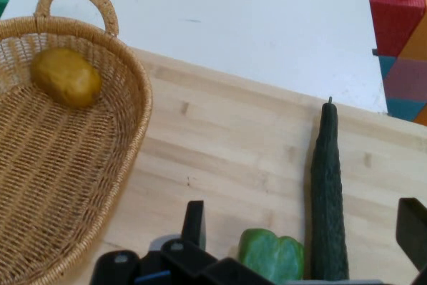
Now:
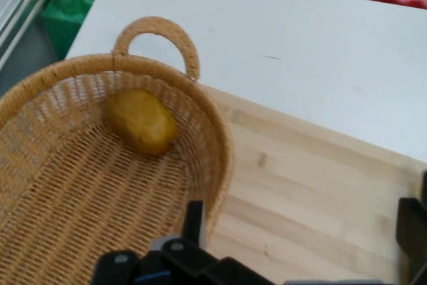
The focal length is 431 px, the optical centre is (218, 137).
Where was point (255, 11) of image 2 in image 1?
out of view
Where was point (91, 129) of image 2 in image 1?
[20, 90]
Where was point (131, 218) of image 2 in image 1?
[62, 164]
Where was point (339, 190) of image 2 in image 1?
[253, 128]
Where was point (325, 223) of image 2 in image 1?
[240, 156]
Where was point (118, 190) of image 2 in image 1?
[48, 141]
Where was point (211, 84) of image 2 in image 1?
[136, 46]
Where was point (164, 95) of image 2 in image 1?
[89, 54]
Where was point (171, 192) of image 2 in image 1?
[99, 139]
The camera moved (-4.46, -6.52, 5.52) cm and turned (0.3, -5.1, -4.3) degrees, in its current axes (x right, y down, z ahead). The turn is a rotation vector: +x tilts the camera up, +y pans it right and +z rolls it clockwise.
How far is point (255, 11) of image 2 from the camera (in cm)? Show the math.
In image 1: out of view, so can't triangulate
Depth ≈ 70.8 cm
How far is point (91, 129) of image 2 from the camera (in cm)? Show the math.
In image 1: (20, 90)
Lens distortion: small
Without the rotation = (20, 90) rotated by (-0.3, 5.1, 4.3) degrees = (69, 81)
Parallax in y = 81 - 129 = -48 px
Pixels from centre = 81 - 137 = -56 px
Depth = (focal length × move down - pixels from centre × move ahead) / parallax = (431 × (-6.52) - (-56) × 5.52) / (-48) = (-2810.12 - (-309.12)) / (-48) = -2501 / (-48) = 52.1 cm
